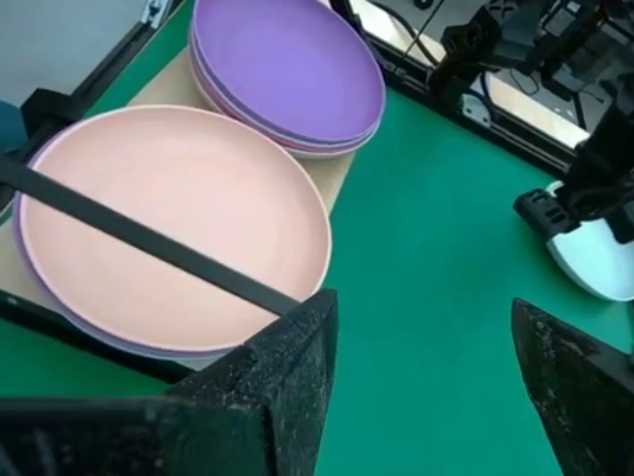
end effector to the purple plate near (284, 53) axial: 37.3 cm
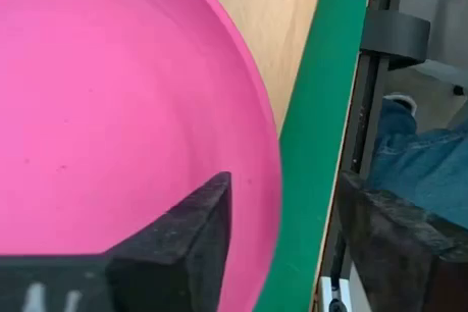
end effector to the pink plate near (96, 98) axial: 3.7 cm
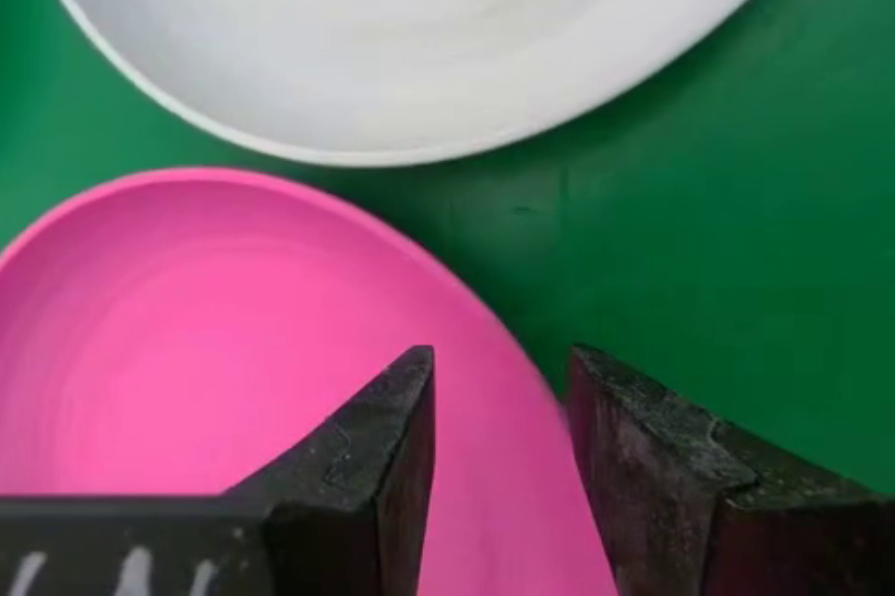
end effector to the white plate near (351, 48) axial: 4.2 cm
